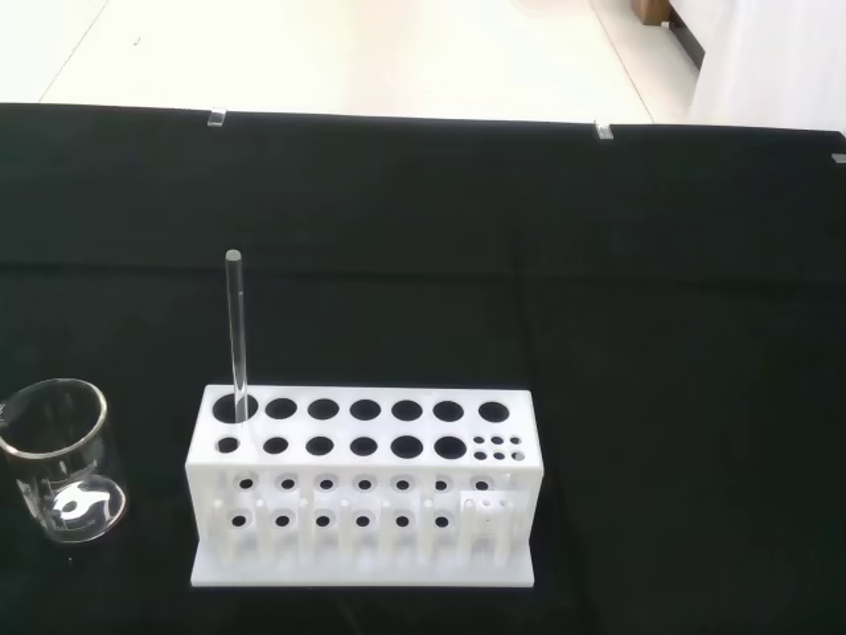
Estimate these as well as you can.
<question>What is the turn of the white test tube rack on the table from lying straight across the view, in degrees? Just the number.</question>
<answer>2</answer>
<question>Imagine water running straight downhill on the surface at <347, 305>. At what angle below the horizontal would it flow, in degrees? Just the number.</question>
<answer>0</answer>
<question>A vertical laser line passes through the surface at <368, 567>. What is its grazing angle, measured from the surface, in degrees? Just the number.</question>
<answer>84</answer>
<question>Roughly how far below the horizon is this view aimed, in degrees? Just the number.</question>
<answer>41</answer>
